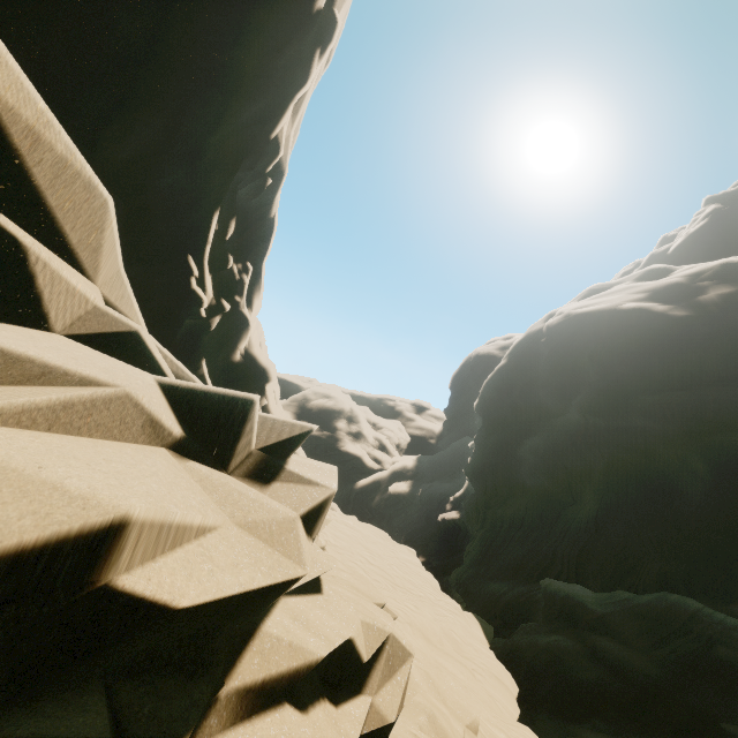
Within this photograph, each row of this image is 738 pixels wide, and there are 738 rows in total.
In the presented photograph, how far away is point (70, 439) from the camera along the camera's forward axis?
1.18 m

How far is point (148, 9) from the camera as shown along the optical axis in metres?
8.64

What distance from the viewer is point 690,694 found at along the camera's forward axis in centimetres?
1187

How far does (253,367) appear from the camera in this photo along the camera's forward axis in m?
23.1

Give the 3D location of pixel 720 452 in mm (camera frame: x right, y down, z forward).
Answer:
(17842, 4248, 18750)

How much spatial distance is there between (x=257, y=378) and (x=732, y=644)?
79.1 ft

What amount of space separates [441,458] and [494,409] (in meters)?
30.9

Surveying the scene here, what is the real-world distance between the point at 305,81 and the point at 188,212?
610 centimetres

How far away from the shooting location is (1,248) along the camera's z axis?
155 cm

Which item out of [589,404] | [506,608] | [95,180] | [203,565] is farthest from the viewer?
[589,404]

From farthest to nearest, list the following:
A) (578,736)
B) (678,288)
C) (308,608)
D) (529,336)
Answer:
(529,336) > (678,288) > (578,736) > (308,608)

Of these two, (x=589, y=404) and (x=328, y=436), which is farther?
(x=328, y=436)

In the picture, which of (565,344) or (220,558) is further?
(565,344)

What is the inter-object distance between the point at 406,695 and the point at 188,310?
15.8 meters

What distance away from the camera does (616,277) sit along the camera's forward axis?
6034 cm

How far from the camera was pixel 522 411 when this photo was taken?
40031 millimetres

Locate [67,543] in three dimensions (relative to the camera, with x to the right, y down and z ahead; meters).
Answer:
(-0.63, 0.37, 0.78)

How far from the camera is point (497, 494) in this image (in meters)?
39.0

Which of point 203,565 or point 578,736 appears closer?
point 203,565

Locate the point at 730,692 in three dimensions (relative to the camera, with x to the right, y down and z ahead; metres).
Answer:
(11.21, 10.03, 11.45)

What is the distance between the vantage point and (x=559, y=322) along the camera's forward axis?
1417 inches

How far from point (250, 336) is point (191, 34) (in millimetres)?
15103

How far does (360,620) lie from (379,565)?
1549 cm
